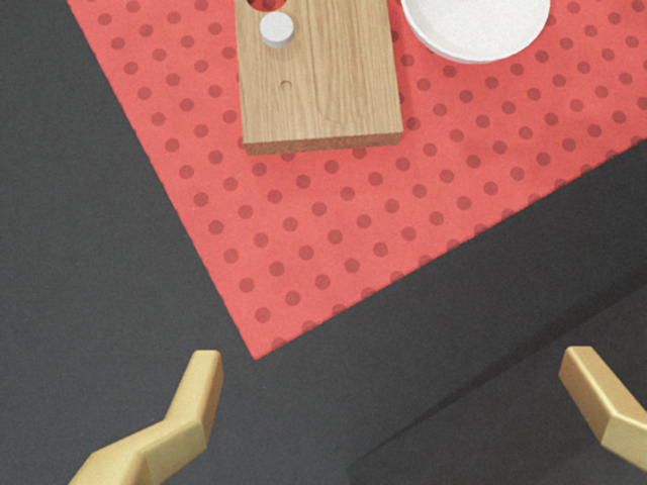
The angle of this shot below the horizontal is 78 deg.
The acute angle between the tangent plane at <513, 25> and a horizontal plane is 41 deg.
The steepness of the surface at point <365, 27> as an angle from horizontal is 0 deg.
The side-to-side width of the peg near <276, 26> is 3.1 cm.
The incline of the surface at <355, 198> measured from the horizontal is 0 deg.
